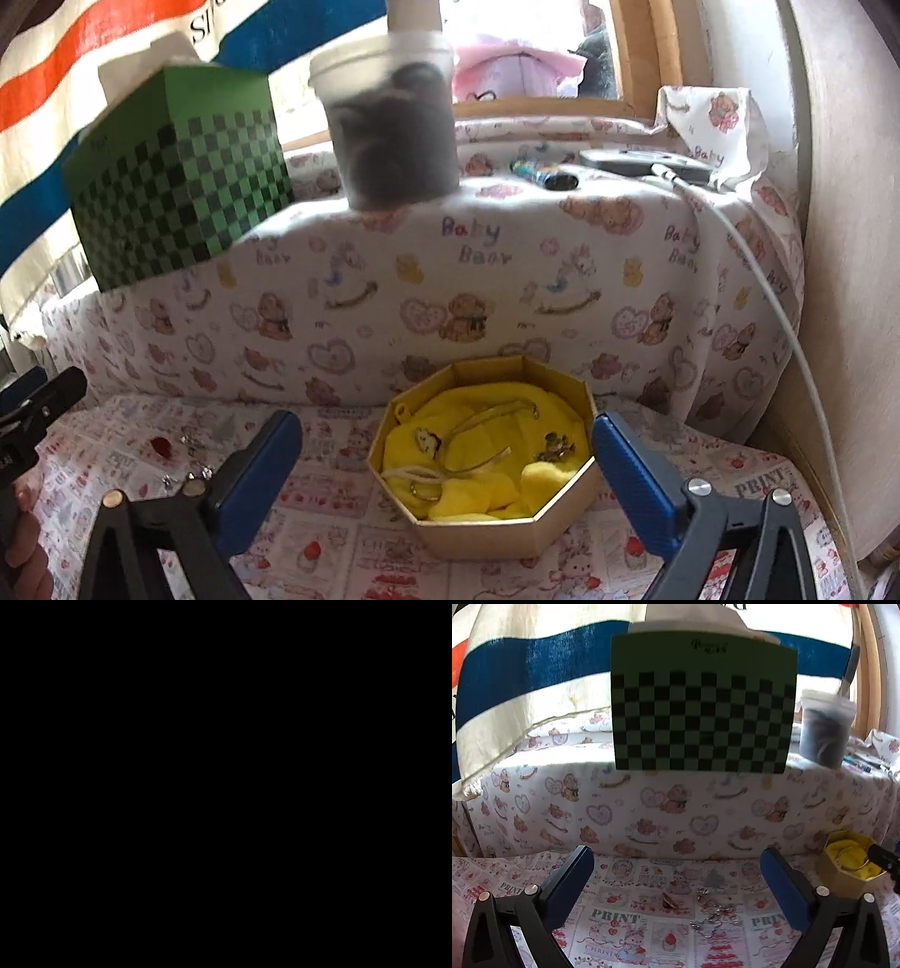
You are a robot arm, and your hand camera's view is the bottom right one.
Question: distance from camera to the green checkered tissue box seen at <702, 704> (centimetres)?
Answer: 15.7 centimetres

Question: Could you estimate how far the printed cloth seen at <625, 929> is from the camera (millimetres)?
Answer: 155 millimetres

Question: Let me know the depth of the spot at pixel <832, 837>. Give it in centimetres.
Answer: 23.9 centimetres

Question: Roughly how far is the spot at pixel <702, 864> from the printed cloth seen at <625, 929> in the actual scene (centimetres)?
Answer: 13.4 centimetres

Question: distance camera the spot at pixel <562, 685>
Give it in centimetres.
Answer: 17.2 centimetres

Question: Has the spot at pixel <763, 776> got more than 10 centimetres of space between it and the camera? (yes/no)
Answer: Yes

